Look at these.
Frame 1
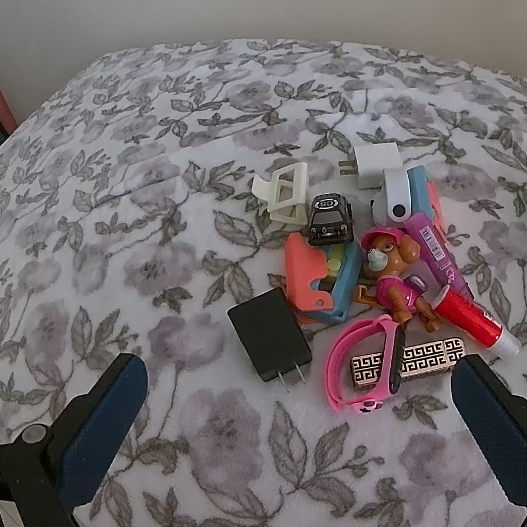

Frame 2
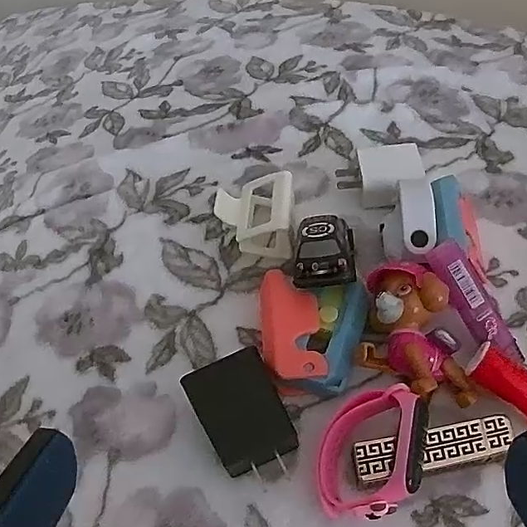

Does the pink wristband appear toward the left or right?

right

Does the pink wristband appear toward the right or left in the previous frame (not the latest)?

right

